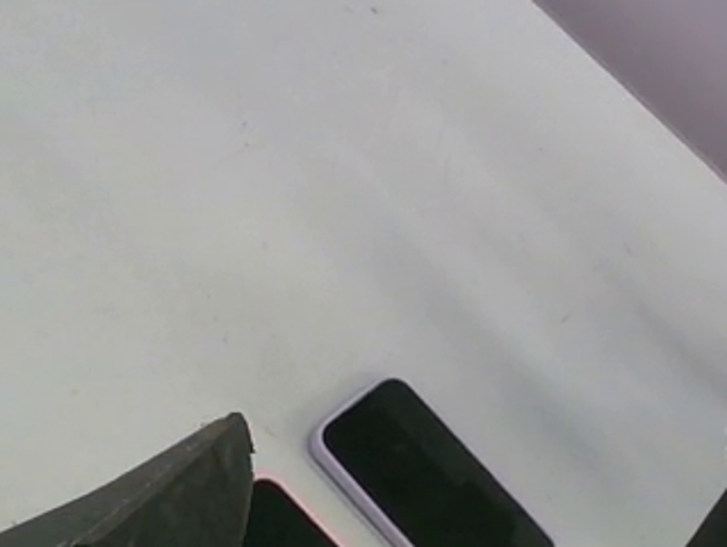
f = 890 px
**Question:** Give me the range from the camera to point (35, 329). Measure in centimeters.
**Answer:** 50.6 cm

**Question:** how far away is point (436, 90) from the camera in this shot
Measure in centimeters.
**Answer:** 72.7 cm

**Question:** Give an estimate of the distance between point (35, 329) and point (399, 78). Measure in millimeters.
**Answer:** 349 mm

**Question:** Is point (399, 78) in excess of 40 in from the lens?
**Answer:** no

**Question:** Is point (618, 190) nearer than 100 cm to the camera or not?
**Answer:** yes

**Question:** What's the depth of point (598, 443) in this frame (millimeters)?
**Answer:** 570 mm

